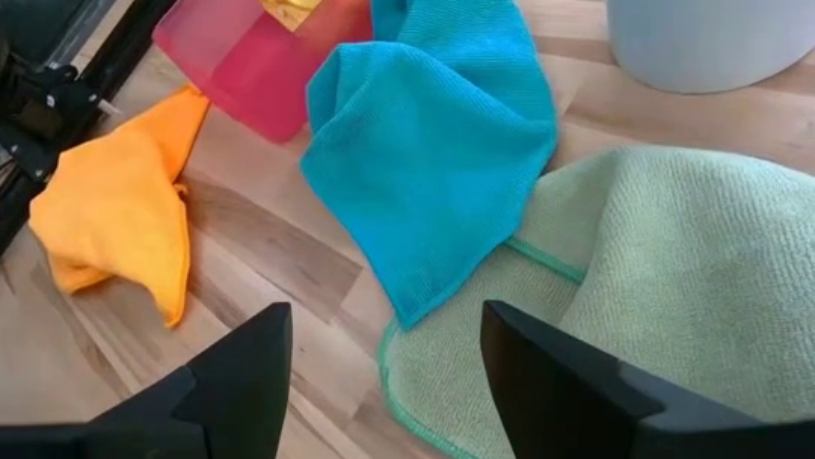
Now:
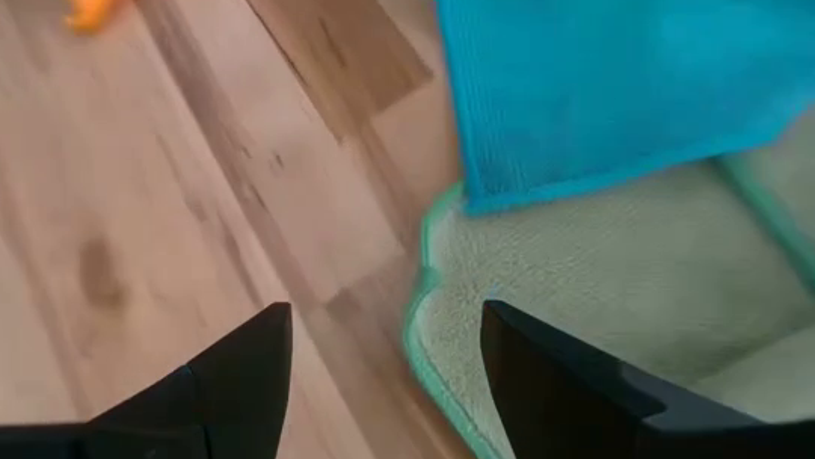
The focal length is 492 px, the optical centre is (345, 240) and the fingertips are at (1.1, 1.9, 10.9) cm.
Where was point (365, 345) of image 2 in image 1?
[383, 431]
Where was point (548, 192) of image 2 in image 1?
[438, 299]
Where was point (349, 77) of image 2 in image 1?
[322, 288]
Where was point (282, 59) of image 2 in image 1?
[286, 295]
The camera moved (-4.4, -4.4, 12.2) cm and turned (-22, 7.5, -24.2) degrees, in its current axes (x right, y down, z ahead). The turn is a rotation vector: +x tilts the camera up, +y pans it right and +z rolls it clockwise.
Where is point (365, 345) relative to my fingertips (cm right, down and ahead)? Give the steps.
Match in image 1: (383, 431)
Lens distortion: small
Corrected for the turn = (383, 431) rotated by (22, -7.5, 24.2) degrees = (281, 224)
Shift in y = 224 - 345 = -121 px
Pixels from centre = 224 - 240 = -16 px
Depth = (focal length × move down - pixels from centre × move ahead) / shift = (492 × (-4.4) - (-16) × 12.2) / (-121) = (-2164.8 - (-195.2)) / (-121) = -1969.6 / (-121) = 16.3 cm
Right of the camera = (x - centre x) × depth / focal length = (365 - 345) × 16.3 / 492 = 0.7 cm
Down from the camera = (y - centre y) × depth / focal length = (345 - 240) × 16.3 / 492 = 3.5 cm
Offset = (right, down, depth) - fingertips = (0.7, 3.5, 16.3) - (1.1, 1.9, 10.9) = (-0.4, 1.6, 5.4) cm
Is that point where the fingertips would close? no
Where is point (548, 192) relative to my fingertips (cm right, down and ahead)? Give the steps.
Match in image 1: (438, 299)
Lens distortion: small
Corrected for the turn = (438, 299) rotated by (22, -7.5, 24.2) degrees = (382, 133)
Shift in x = 382 - 548 = -166 px
Pixels from centre = 382 - 345 = 37 px
Depth = (focal length × move right - pixels from centre × move ahead) / shift = (492 × (-4.4) - 37 × 12.2) / (-166) = (-2164.8 - 451.4) / (-166) = -2616.2 / (-166) = 15.8 cm
Right of the camera = (x - centre x) × depth / focal length = (548 - 345) × 15.8 / 492 = 6.5 cm
Down from the camera = (y - centre y) × depth / focal length = (192 - 240) × 15.8 / 492 = -1.5 cm
Offset = (right, down, depth) - fingertips = (6.5, -1.5, 15.8) - (1.1, 1.9, 10.9) = (5.4, -3.4, 4.9) cm
Is that point where the fingertips would close? no
